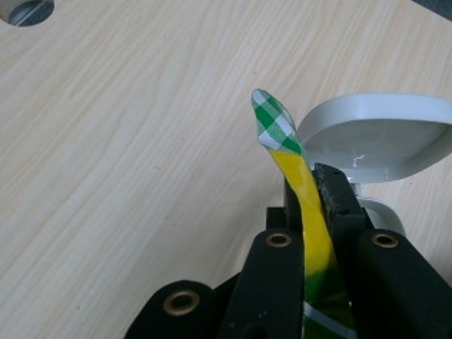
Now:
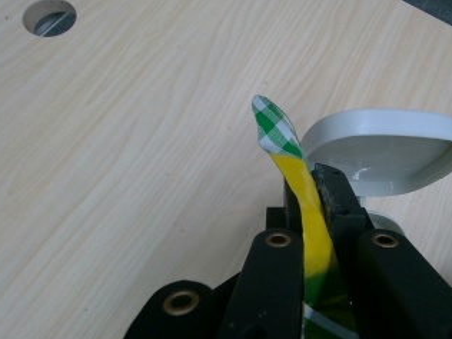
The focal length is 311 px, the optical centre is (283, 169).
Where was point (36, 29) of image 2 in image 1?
[11, 18]
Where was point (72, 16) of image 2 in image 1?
[49, 5]
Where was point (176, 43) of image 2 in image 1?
[161, 33]
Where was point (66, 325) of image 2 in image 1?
[58, 324]
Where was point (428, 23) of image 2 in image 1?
[415, 12]
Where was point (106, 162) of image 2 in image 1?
[93, 156]
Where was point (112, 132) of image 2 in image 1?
[98, 125]
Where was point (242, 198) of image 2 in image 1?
[234, 189]
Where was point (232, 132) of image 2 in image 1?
[222, 123]
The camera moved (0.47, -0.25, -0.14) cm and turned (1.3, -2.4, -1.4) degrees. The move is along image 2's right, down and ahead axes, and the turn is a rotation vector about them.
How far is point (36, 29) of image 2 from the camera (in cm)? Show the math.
Same point in image 1: (11, 18)
Lens distortion: small
With the camera's turn undone = (11, 18) rotated by (-1.3, 2.4, 1.4) degrees = (39, 25)
Shift in y = 25 - 29 = -4 px, too small to triangulate
Estimated depth: about 31.6 cm
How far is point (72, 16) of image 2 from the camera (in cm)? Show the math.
Same point in image 1: (49, 5)
Lens distortion: small
With the camera's turn undone = (49, 5) rotated by (-1.3, 2.4, 1.4) degrees = (75, 13)
Shift in x = 75 - 72 = 3 px, too small to triangulate
Estimated depth: about 32.5 cm
